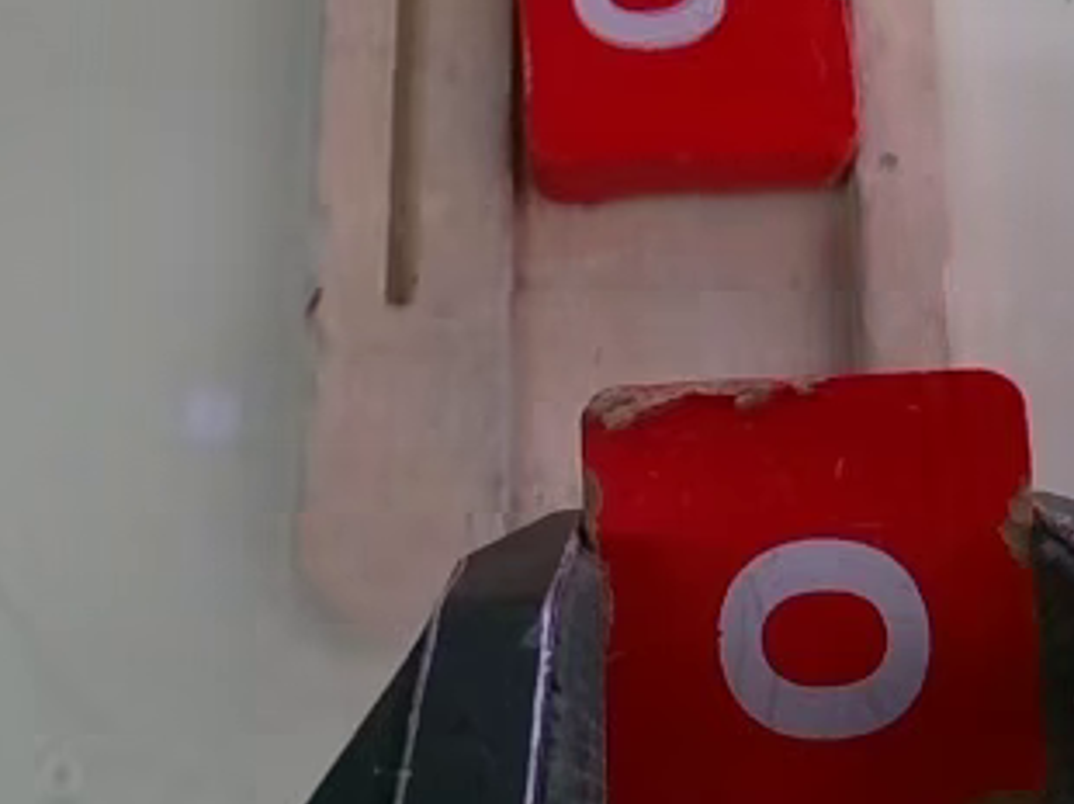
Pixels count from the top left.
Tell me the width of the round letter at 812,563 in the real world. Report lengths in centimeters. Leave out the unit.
1.4
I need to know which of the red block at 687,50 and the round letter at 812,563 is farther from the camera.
red block
